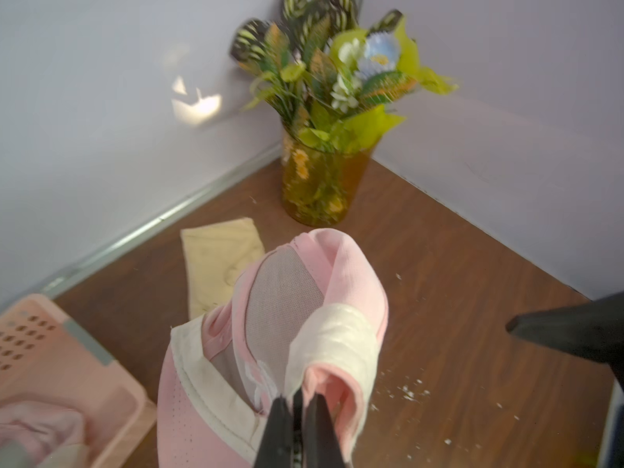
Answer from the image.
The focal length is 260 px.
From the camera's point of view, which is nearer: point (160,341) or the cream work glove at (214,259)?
point (160,341)
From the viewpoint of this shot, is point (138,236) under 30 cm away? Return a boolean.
False
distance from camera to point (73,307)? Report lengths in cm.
36.4
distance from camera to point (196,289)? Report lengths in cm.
40.1
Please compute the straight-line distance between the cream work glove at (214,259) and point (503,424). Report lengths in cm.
48.9
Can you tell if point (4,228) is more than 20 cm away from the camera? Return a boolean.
True
